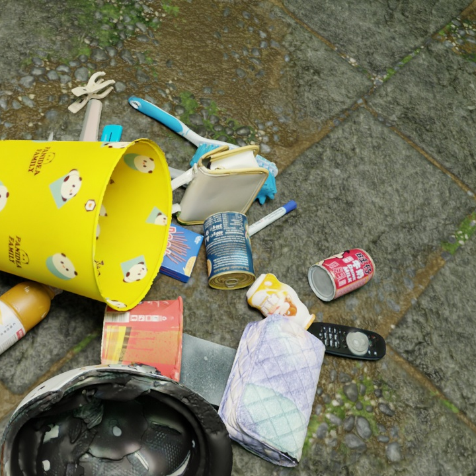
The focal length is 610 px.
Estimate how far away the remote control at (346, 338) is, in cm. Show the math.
Edges: (307, 330), (385, 344)
Real size parallel to the image plane ≈ 13.0 cm
Size in pixels = √((385 − 307)² + (344 − 330)²) = 79 px
Depth = focal length × real size ÷ size in pixels = 610 × 13.0 ÷ 79 = 100.4 cm
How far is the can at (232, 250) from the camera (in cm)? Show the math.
Edges: (225, 211), (233, 289)
Real size parallel to the image plane ≈ 12.8 cm
Size in pixels = √((233 − 225)² + (289 − 211)²) = 78 px
Depth = focal length × real size ÷ size in pixels = 610 × 12.8 ÷ 78 = 100.1 cm
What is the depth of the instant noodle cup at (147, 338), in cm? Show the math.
Edges: (178, 297), (178, 381)
Real size parallel to the image plane ≈ 12.0 cm
Size in pixels = 381 − 297 = 84 px
Depth = focal length × real size ÷ size in pixels = 610 × 12.0 ÷ 84 = 87.1 cm
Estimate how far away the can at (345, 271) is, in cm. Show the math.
Edges: (310, 287), (373, 260)
Real size parallel to the image plane ≈ 11.4 cm
Size in pixels = √((373 − 310)² + (287 − 260)²) = 69 px
Depth = focal length × real size ÷ size in pixels = 610 × 11.4 ÷ 69 = 100.8 cm
